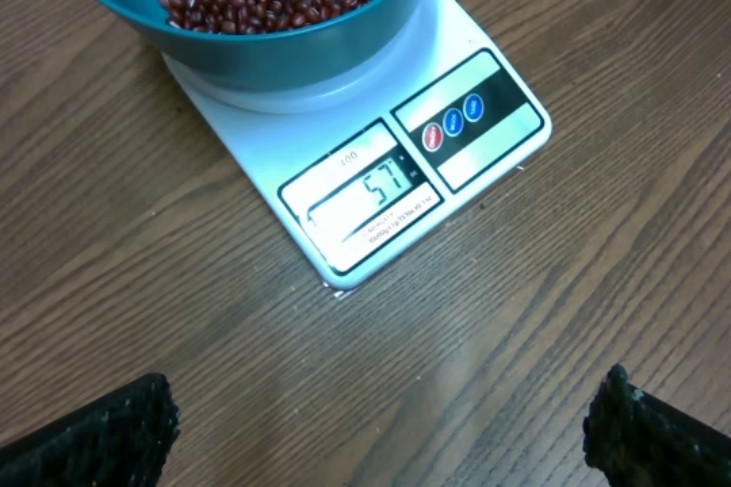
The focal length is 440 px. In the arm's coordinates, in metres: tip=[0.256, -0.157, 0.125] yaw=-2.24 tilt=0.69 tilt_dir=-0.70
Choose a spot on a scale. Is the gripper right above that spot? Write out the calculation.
Scale: pixel (367, 149)
Spot straight below the gripper: (382, 372)
Gap right in the picture ≈ -0.010 m
Gap up in the picture ≈ 0.112 m
Picture right, in the arm's axes = (cos(yaw), sin(yaw)) = (cos(-2.24), sin(-2.24)) = (-0.620, -0.784)
Picture up, in the arm's axes = (-sin(yaw), cos(yaw)) = (0.784, -0.620)
Move = gap right × picture right + gap up × picture up = -0.010 × (-0.620, -0.784) + 0.112 × (0.784, -0.620) = (0.094, -0.062) m
Target = tip + move = (0.256, -0.157) + (0.094, -0.062) = (0.350, -0.219) m
Distance to move = √(0.094² + (-0.062)²) = 0.113 m
Lined up (within 0.02 m)? 0.113 ≥ 0.02, so no
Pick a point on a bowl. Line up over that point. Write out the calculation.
Bowl: pixel (286, 60)
Spot straight below the gripper: (382, 372)
Gap right in the picture ≈ -0.039 m
Gap up in the picture ≈ 0.118 m
Picture right, in the arm's axes = (cos(yaw), sin(yaw)) = (cos(-2.24), sin(-2.24)) = (-0.620, -0.784)
Picture up, in the arm's axes = (-sin(yaw), cos(yaw)) = (0.784, -0.620)
Move = gap right × picture right + gap up × picture up = -0.039 × (-0.620, -0.784) + 0.118 × (0.784, -0.620) = (0.117, -0.043) m
Target = tip + move = (0.256, -0.157) + (0.117, -0.043) = (0.373, -0.200) m
Distance to move = √(0.117² + (-0.043)²) = 0.125 m
Lined up before the move (within 0.02 m)? 0.125 ≥ 0.02, so no
